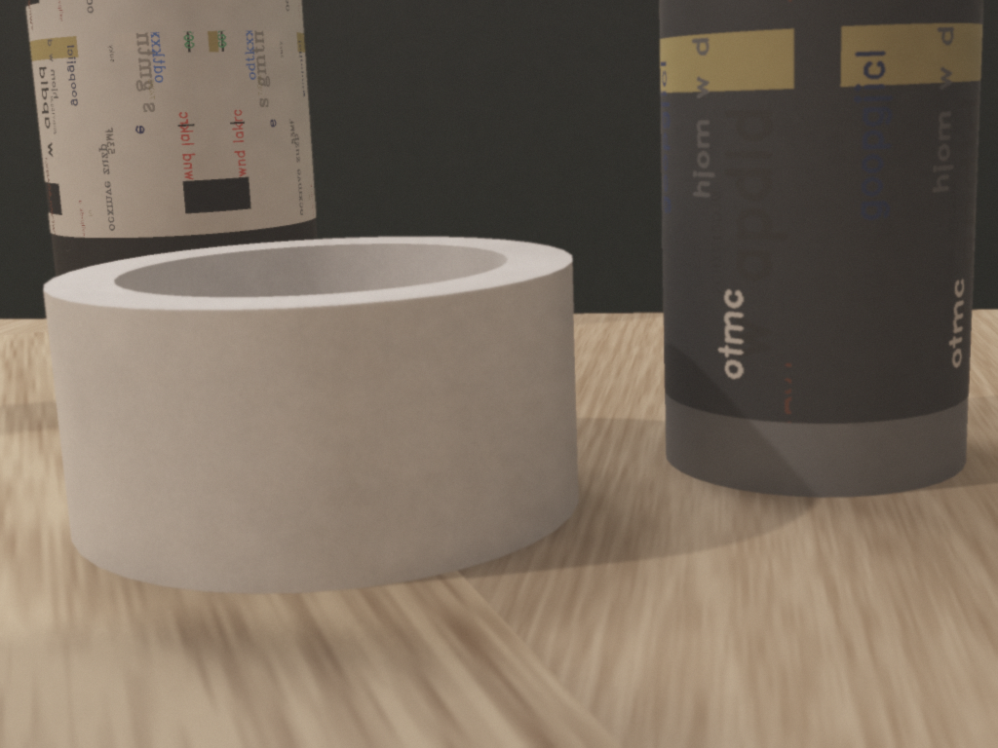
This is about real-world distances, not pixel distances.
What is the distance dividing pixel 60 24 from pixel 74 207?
5.6 cm

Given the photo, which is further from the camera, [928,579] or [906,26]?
[906,26]

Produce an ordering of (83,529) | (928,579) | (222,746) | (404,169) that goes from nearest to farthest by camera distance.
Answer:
1. (222,746)
2. (928,579)
3. (83,529)
4. (404,169)

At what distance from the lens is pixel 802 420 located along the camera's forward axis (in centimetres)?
26.0

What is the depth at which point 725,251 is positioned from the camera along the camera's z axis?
0.261m

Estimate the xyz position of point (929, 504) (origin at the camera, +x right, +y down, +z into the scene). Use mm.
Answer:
(83, 25, 256)

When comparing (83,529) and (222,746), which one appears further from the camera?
(83,529)

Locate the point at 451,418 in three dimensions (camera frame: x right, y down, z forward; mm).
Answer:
(-8, 7, 224)

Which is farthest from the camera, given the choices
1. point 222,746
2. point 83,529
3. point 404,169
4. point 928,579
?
point 404,169

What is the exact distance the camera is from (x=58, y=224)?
42.7 cm

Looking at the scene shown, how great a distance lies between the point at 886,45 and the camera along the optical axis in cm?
24.4

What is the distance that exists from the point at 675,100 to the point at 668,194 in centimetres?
2.0

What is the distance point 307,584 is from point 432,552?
22mm

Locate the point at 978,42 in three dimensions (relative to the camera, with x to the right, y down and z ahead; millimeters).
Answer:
(93, -64, 259)

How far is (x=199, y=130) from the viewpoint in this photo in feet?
1.338

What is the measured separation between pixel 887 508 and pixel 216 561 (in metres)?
0.125

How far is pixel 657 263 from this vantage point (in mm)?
751

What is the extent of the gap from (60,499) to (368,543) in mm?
91

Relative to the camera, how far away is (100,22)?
39.9cm

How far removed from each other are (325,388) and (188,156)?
216mm

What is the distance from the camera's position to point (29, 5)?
1.368ft

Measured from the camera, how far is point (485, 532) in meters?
0.232

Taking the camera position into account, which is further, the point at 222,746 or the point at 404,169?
the point at 404,169
